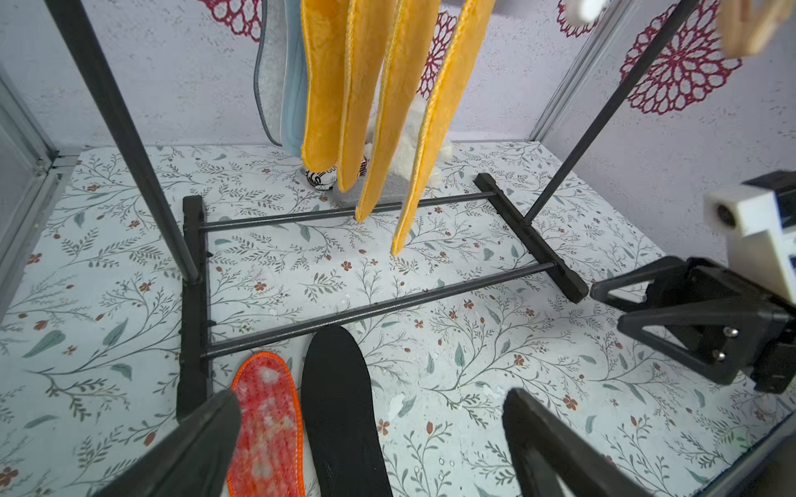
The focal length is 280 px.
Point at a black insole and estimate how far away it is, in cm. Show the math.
Location: (336, 378)
Opposite edges: (303, 421), (372, 408)
Size in pixels = sqrt((372 - 303)**2 + (421 - 408)**2) = 70 px
True size ~ 7.2 cm
Distance from the camera = focal length * true size / size in pixels = 280 * 7.2 / 70 = 28.8 cm
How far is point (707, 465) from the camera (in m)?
0.35
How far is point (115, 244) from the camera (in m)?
0.38
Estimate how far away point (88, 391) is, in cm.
27.7
